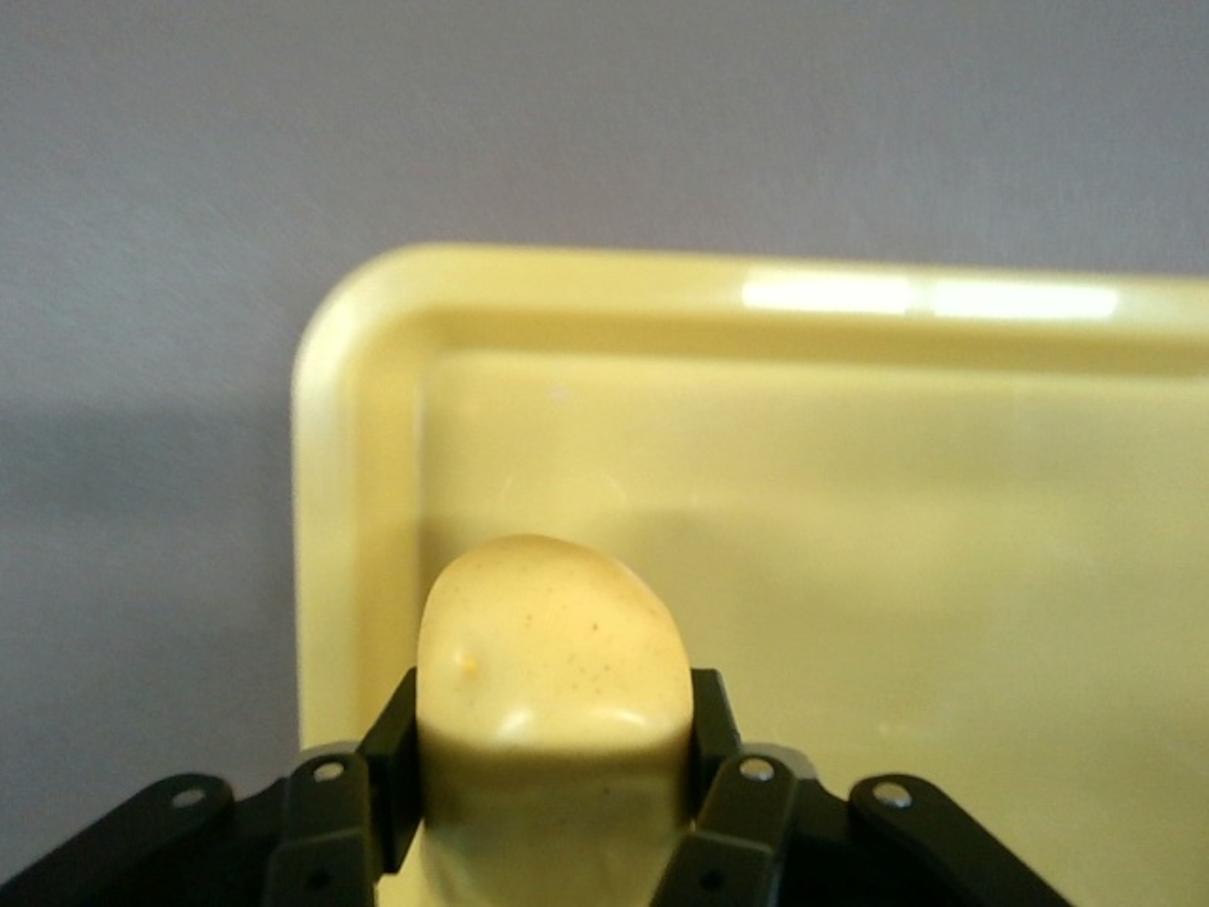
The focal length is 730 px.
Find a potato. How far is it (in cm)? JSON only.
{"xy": [548, 660], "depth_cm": 14.0}
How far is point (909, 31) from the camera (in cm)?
19.6
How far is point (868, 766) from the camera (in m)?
0.224
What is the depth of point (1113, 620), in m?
0.219
